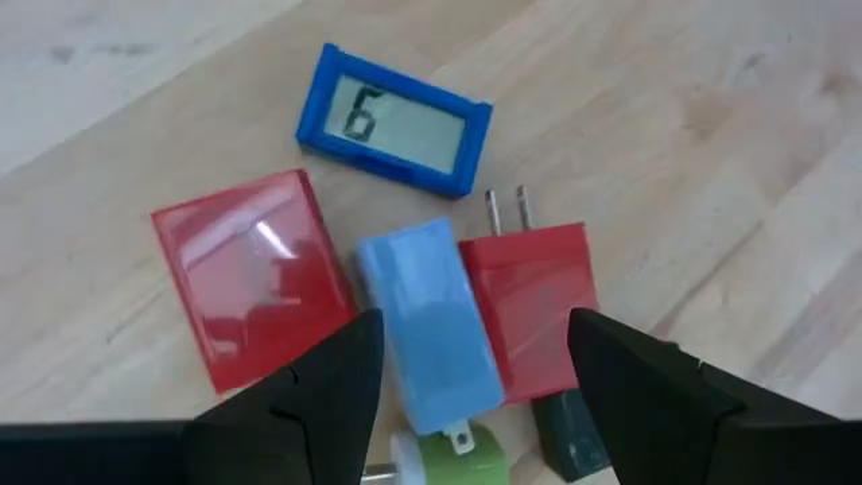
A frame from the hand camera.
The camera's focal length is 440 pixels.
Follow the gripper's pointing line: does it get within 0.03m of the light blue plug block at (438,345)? Yep.
